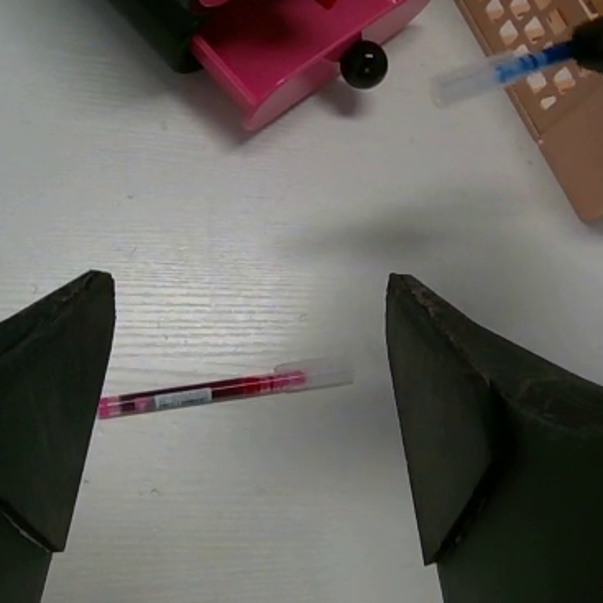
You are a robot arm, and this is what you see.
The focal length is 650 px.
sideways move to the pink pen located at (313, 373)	1 inch to the right
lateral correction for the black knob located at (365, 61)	right
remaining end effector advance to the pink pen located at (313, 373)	3 inches
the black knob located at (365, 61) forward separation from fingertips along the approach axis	10 inches
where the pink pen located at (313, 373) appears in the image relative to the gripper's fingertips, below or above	below
